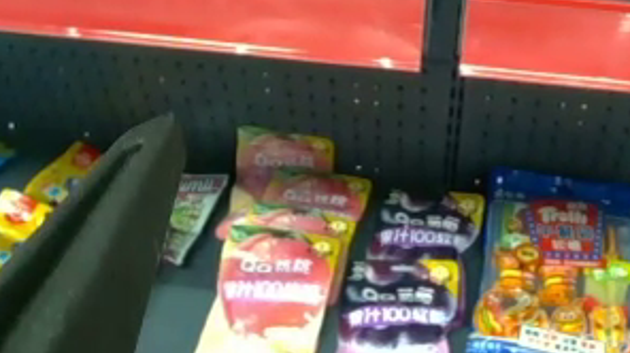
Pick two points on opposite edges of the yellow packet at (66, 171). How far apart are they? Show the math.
True size ≈ 8.6 cm
Edges: (39, 199), (90, 147)
Apparent size = √((90 - 39)² + (199 - 147)²) = 73 px
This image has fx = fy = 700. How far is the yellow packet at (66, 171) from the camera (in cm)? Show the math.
Distance = focal length × true size / apparent size = 700 × 8.6 / 73 = 82.5 cm
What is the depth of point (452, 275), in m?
0.678
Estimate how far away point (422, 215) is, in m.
0.729
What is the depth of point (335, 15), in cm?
32.9
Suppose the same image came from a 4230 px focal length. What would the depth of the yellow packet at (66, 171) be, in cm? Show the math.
Distance = focal length × true size / apparent size = 4230 × 8.6 / 73 = 498.3 cm
